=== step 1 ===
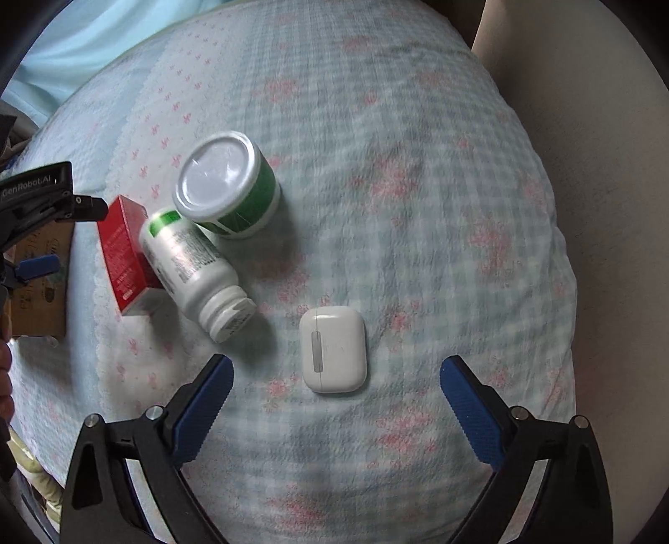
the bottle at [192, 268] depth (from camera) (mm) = 145
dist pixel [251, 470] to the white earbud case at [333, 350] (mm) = 129
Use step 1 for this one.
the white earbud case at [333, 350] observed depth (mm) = 160
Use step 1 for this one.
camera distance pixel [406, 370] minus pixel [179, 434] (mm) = 108
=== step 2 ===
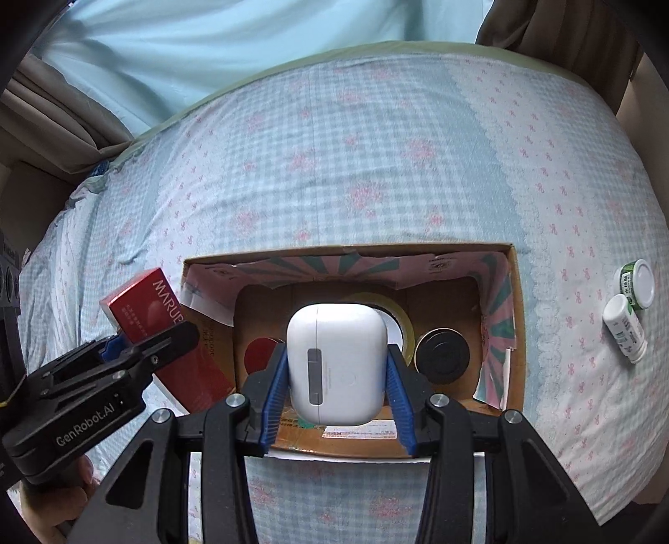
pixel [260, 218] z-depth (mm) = 335
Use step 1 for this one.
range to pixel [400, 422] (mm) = 165
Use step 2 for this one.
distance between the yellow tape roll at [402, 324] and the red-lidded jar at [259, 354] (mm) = 148
